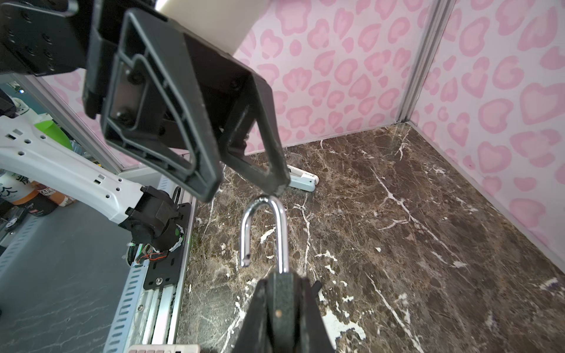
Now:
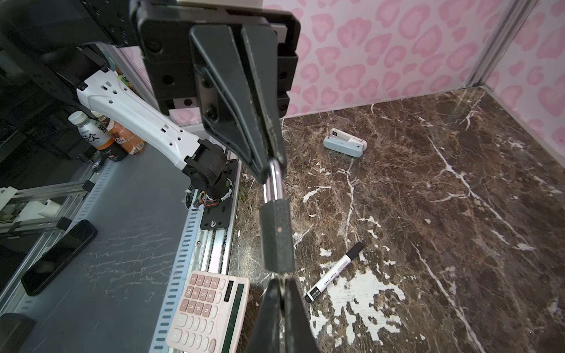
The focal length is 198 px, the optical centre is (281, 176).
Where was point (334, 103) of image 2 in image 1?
[288, 139]
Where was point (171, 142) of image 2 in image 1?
[107, 194]
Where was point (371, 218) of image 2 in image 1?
[327, 252]
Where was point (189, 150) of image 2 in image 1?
[131, 200]
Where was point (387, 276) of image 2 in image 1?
[347, 314]
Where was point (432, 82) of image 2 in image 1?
[370, 119]
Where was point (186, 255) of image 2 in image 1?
[124, 326]
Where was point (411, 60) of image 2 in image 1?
[349, 102]
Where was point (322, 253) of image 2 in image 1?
hidden
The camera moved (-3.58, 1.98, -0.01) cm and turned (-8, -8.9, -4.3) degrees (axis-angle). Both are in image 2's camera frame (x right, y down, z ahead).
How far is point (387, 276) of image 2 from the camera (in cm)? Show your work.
In image 1: (347, 314)
Lens distortion: small, but non-square pixels can throw off triangulation
Depth by eye ≈ 35.8 cm
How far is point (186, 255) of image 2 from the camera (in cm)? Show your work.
In image 1: (124, 326)
Lens distortion: small, but non-square pixels can throw off triangulation
Depth by eye ≈ 45.2 cm
